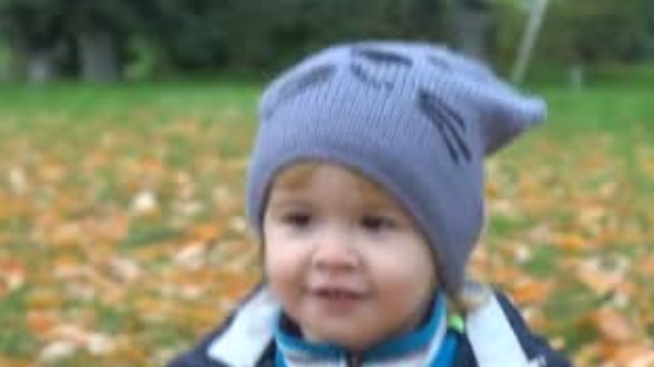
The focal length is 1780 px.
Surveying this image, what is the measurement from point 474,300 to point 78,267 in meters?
4.04

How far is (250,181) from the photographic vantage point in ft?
7.45

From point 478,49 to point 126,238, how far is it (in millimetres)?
16462

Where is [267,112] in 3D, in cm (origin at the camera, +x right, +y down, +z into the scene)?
(-8, -9, 226)

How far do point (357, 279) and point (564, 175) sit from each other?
699 cm

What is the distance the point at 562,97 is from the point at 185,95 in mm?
3528

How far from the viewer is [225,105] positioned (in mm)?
14482

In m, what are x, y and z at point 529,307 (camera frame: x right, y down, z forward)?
(0.59, 0.36, 5.18)

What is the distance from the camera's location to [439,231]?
2211 millimetres

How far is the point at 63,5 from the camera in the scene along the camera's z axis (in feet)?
62.7

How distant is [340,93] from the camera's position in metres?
2.15

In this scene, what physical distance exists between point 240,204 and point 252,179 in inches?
216

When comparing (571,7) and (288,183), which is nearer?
(288,183)

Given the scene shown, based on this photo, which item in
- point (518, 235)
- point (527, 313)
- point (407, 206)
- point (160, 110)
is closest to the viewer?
point (407, 206)

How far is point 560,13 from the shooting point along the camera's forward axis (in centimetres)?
2336

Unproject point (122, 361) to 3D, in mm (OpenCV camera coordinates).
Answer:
(-535, 467, 4660)

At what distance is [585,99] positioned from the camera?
633 inches

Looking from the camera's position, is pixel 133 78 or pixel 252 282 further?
pixel 133 78

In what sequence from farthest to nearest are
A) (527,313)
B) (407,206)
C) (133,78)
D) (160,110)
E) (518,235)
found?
1. (133,78)
2. (160,110)
3. (518,235)
4. (527,313)
5. (407,206)

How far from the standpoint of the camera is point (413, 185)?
2143 mm

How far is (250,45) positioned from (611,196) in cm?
1516

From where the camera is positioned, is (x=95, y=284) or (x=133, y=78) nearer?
(x=95, y=284)

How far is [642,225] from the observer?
695 cm
